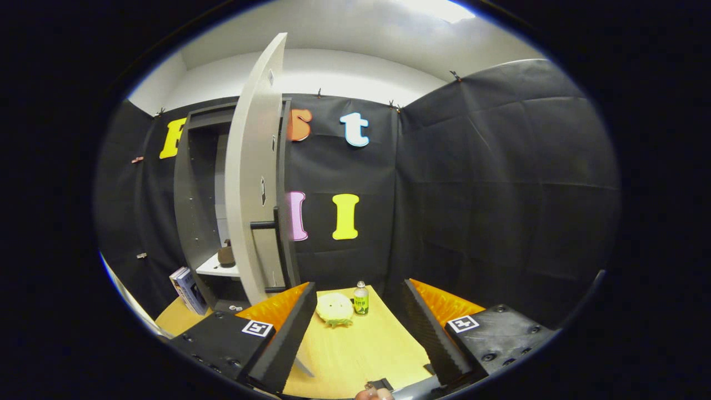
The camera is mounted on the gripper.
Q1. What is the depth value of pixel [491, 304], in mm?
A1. approx. 471 mm

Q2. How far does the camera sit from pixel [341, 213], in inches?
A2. approx. 38.4 in

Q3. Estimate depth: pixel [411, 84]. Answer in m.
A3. approx. 1.025 m

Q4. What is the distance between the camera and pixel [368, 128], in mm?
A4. approx. 962 mm

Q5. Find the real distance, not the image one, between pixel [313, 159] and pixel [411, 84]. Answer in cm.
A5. approx. 101.1 cm

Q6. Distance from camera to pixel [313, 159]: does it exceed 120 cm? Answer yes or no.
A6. no

